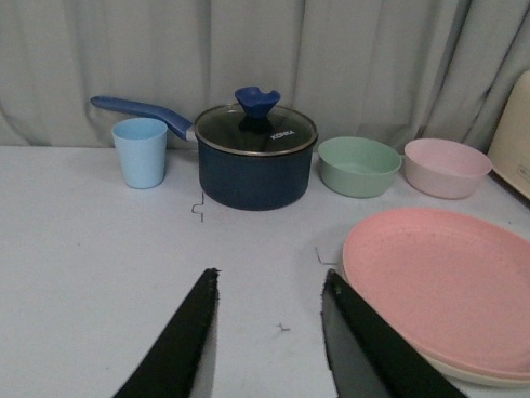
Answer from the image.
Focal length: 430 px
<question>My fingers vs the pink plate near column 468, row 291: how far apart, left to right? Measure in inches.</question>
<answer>right: 9.7</answer>
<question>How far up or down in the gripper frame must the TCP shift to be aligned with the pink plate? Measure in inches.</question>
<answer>down: 9.9</answer>
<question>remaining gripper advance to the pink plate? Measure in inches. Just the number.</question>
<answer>9.8</answer>
